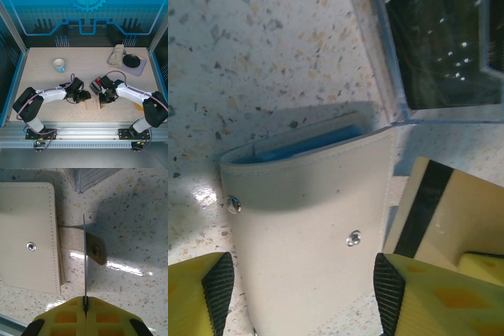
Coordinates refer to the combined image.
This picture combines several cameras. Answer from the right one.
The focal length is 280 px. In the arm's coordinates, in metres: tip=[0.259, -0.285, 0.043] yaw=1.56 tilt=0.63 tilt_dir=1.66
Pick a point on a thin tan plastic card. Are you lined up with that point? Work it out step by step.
Thin tan plastic card: at (477, 208)
Going straight down, the gripper lands at: (278, 240)
Gap right in the picture ≈ 0.097 m
Gap up in the picture ≈ -0.006 m (measured in the arm's xy plane; from this camera angle, the point appears above the landing spot)
Picture right, in the arm's axes = (cos(yaw), sin(yaw)) = (cos(1.56), sin(1.56)) = (0.011, 1.000)
Picture up, in the arm's axes = (-sin(yaw), cos(yaw)) = (-1.000, 0.011)
Move = gap right × picture right + gap up × picture up = 0.097 × (0.011, 1.000) + (-0.006) × (-1.000, 0.011) = (0.007, 0.097) m
New position = tip + move = (0.259, -0.285) + (0.007, 0.097) = (0.266, -0.188) m
Length of the move = √(0.007² + 0.097²) = 0.097 m
Lined up (within 0.02 m)? 0.097 ≥ 0.02, so no
